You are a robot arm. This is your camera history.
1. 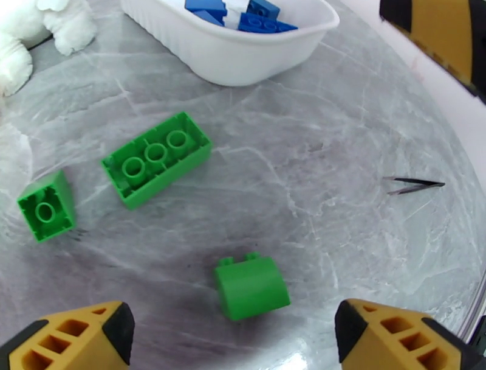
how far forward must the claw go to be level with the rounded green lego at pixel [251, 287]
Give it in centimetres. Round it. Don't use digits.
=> three centimetres
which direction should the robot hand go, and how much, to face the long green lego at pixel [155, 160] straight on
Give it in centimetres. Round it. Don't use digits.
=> left five centimetres / up three centimetres
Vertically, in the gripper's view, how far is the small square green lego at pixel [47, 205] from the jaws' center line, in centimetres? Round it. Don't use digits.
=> up two centimetres
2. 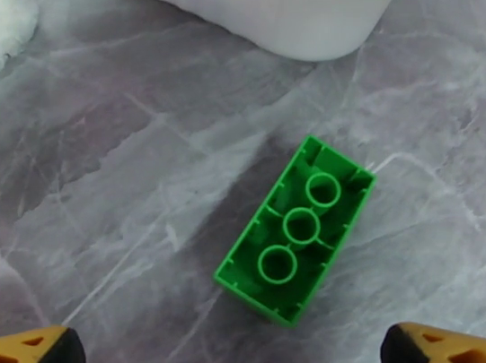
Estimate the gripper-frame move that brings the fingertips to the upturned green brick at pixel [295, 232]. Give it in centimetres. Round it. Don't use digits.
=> right two centimetres / up zero centimetres / forward five centimetres
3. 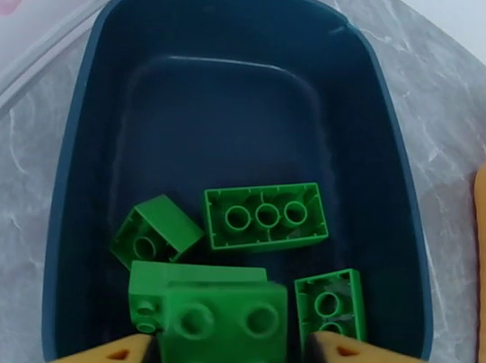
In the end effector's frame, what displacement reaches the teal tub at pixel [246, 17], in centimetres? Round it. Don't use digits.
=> right one centimetre / up six centimetres / forward nineteen centimetres
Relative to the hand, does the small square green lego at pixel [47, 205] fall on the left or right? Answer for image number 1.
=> left
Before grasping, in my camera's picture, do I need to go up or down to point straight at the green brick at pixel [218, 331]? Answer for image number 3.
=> up
